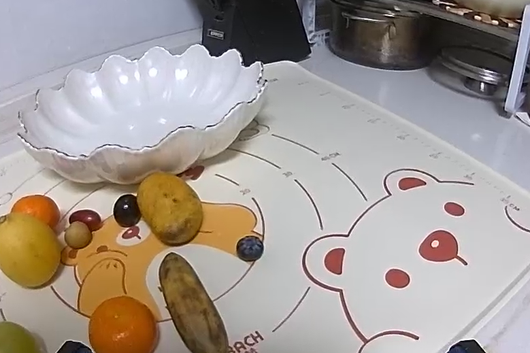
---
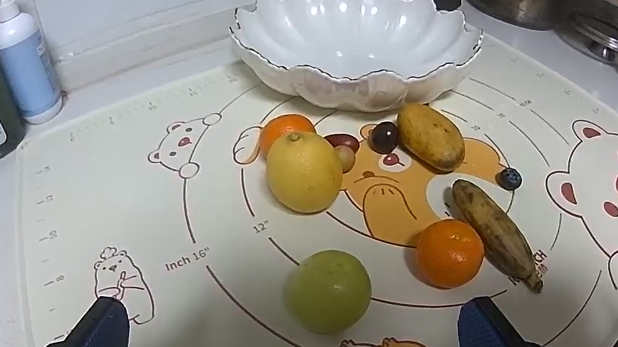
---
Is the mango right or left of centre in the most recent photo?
right

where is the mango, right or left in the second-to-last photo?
left

